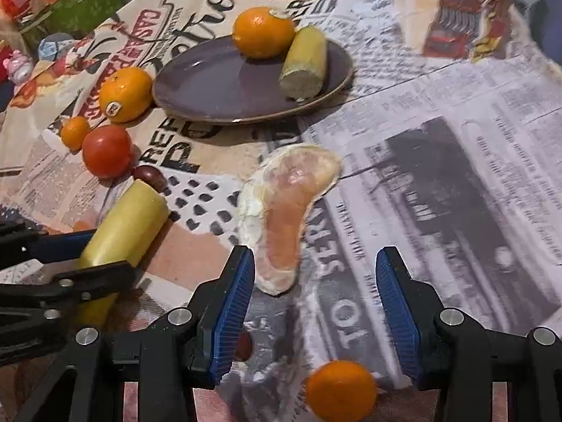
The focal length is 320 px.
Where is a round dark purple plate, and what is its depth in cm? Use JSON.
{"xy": [210, 82], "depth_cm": 30.9}
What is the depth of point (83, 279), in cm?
13.5
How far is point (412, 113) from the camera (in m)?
0.25
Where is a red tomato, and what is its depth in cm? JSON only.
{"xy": [106, 148], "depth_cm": 22.6}
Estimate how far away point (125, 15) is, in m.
0.42
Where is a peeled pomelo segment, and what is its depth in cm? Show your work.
Pixel: (277, 200)
Edges: (239, 196), (304, 224)
Apparent size = sqrt((304 - 239)^2 + (224 - 196)^2) = 71 px
Actual size: about 4.4 cm
Depth = focal length * actual size / apparent size = 320 * 4.4 / 71 = 19.8 cm
